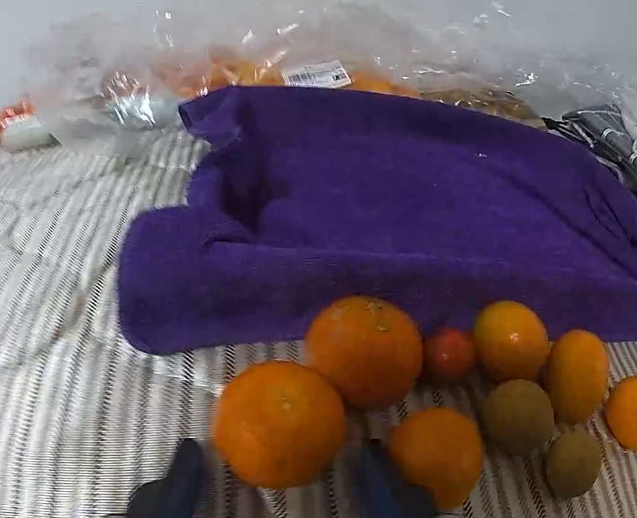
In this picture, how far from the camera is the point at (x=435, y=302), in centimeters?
Maybe 14.6 cm.

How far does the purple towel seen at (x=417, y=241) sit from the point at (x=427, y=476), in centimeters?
Somewhere around 13.1 cm.

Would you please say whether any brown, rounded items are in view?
Yes, there are.

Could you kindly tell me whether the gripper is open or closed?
The gripper is open.

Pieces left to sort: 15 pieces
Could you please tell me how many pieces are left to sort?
There are 15 pieces left to sort.

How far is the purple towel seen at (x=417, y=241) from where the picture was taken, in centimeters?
Roughly 20.5 cm from the viewpoint.

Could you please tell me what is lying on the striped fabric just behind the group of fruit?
A purple towel is lying on the striped fabric behind the fruit.

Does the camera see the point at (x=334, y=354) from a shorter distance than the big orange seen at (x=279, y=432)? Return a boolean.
false

